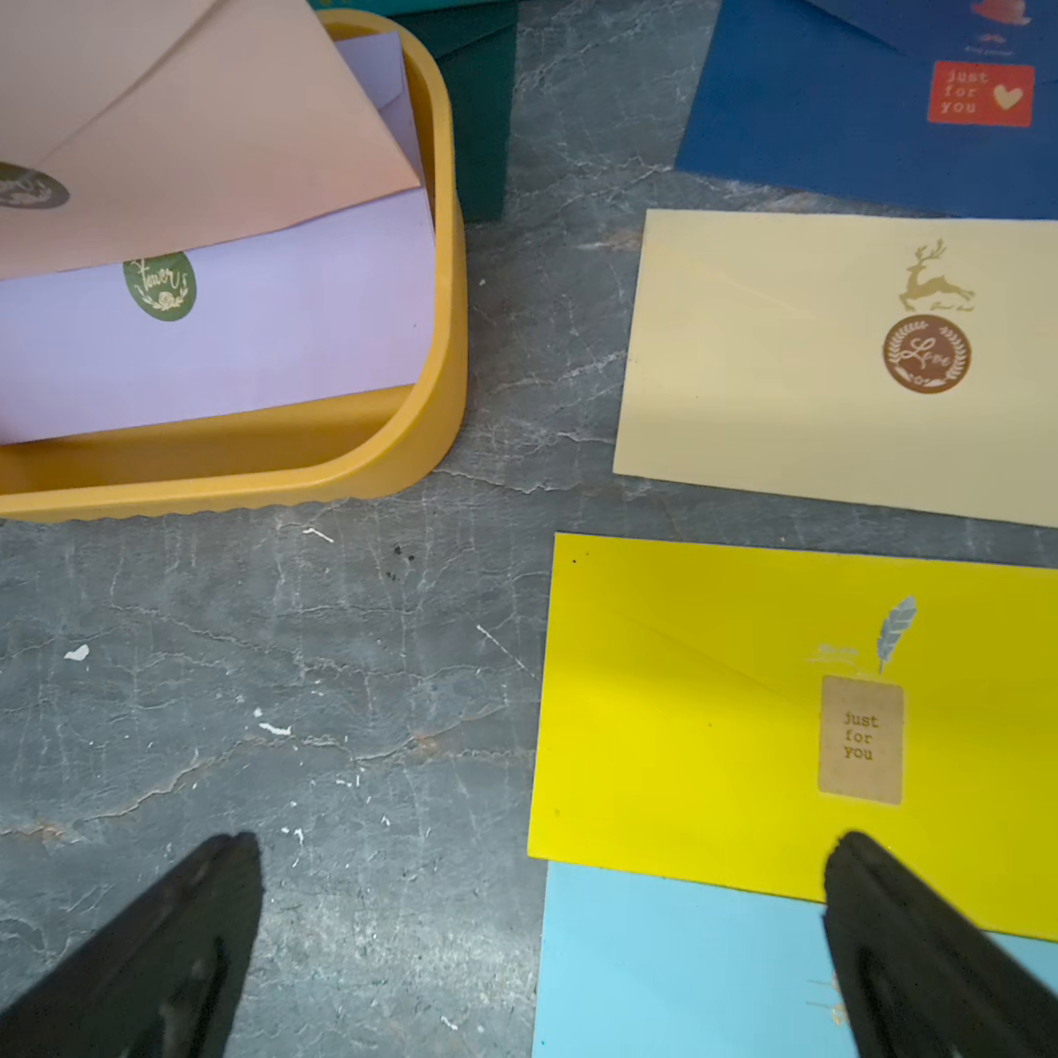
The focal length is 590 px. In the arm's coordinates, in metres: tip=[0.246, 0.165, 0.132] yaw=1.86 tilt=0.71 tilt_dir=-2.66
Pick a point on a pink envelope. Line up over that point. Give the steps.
Pink envelope: pixel (30, 137)
Spot straight below the gripper: (600, 759)
Gap right in the picture ≈ -0.157 m
Gap up in the picture ≈ 0.171 m
Picture right, in the arm's axes = (cos(yaw), sin(yaw)) = (cos(1.86), sin(1.86)) = (-0.285, 0.958)
Picture up, in the arm's axes = (-sin(yaw), cos(yaw)) = (-0.958, -0.285)
Move = gap right × picture right + gap up × picture up = -0.157 × (-0.285, 0.958) + 0.171 × (-0.958, -0.285) = (-0.119, -0.199) m
New position = tip + move = (0.246, 0.165) + (-0.119, -0.199) = (0.127, -0.034) m
Distance to move = √((-0.119)² + (-0.199)²) = 0.232 m
Lined up before the move (within 0.02 m)? 0.232 ≥ 0.02, so no
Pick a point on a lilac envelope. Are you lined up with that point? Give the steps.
Lilac envelope: pixel (283, 317)
Spot straight below the gripper: (600, 759)
Gap right in the picture ≈ -0.122 m
Gap up in the picture ≈ 0.158 m
Picture right, in the arm's axes = (cos(yaw), sin(yaw)) = (cos(1.86), sin(1.86)) = (-0.285, 0.958)
Picture up, in the arm's axes = (-sin(yaw), cos(yaw)) = (-0.958, -0.285)
Move = gap right × picture right + gap up × picture up = -0.122 × (-0.285, 0.958) + 0.158 × (-0.958, -0.285) = (-0.117, -0.162) m
New position = tip + move = (0.246, 0.165) + (-0.117, -0.162) = (0.129, 0.003) m
Distance to move = √((-0.117)² + (-0.162)²) = 0.200 m
Lined up (within 0.02 m)? 0.200 ≥ 0.02, so no
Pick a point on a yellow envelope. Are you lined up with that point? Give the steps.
Yellow envelope: pixel (1029, 372)
Spot straight below the gripper: (600, 759)
Gap right in the picture ≈ 0.161 m
Gap up in the picture ≈ 0.130 m
Picture right, in the arm's axes = (cos(yaw), sin(yaw)) = (cos(1.86), sin(1.86)) = (-0.285, 0.958)
Picture up, in the arm's axes = (-sin(yaw), cos(yaw)) = (-0.958, -0.285)
Move = gap right × picture right + gap up × picture up = 0.161 × (-0.285, 0.958) + 0.130 × (-0.958, -0.285) = (-0.170, 0.117) m
New position = tip + move = (0.246, 0.165) + (-0.170, 0.117) = (0.076, 0.282) m
Distance to move = √((-0.170)² + 0.117²) = 0.206 m
Lined up (within 0.02 m)? 0.206 ≥ 0.02, so no
